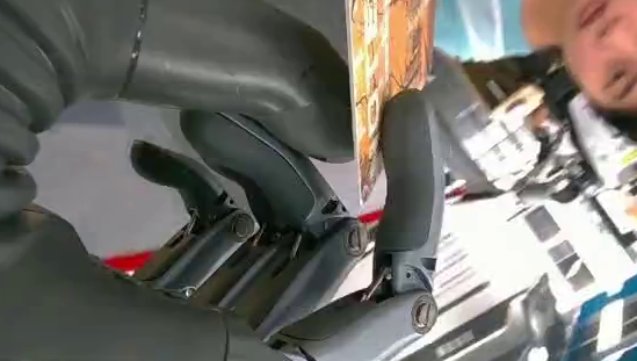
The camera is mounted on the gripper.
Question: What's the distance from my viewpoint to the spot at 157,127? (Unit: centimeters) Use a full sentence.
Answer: The spot at 157,127 lies at roughly 151 centimeters from the camera.

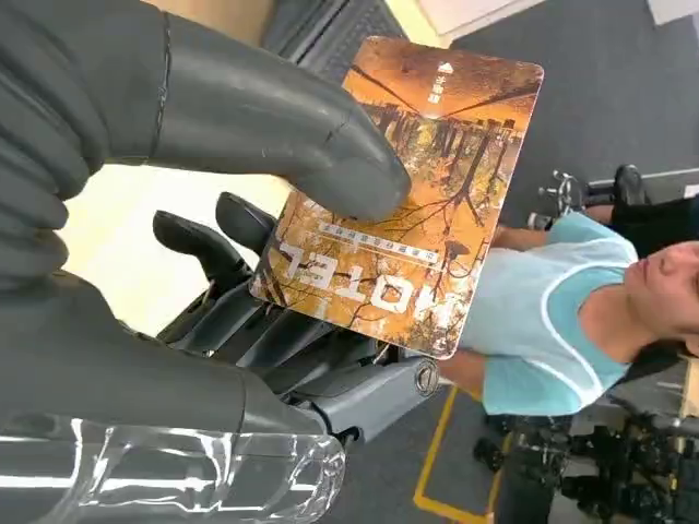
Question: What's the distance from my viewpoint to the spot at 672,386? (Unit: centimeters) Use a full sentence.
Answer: The spot at 672,386 lies at roughly 217 centimeters from the camera.

